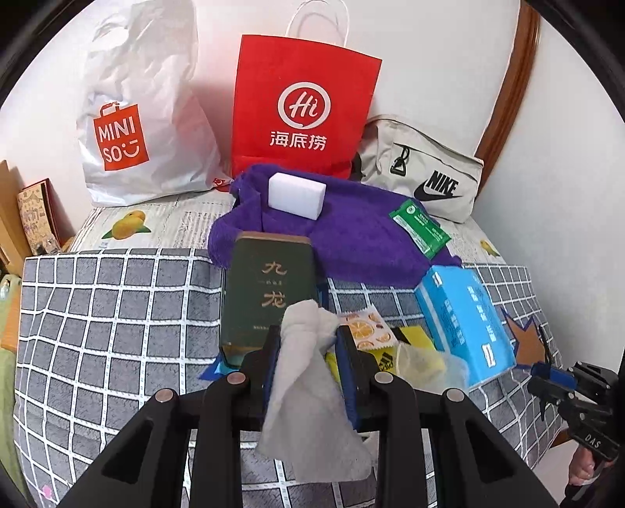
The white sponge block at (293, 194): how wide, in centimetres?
5.6 cm.
